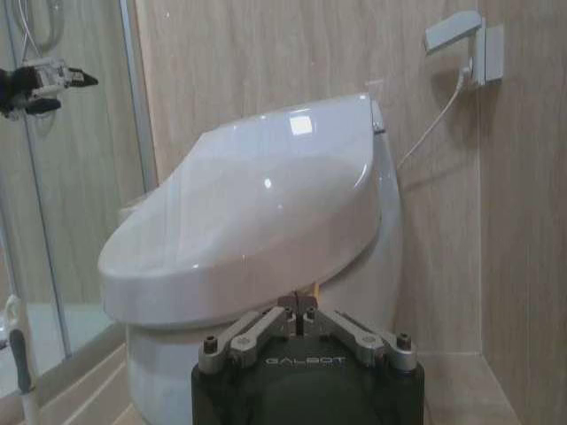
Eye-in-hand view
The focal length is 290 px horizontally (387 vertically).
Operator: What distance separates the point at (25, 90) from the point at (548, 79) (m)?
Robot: 0.792
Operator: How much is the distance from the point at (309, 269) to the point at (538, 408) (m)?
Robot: 0.464
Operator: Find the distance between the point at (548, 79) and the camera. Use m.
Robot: 0.433
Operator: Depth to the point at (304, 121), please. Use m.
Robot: 0.522
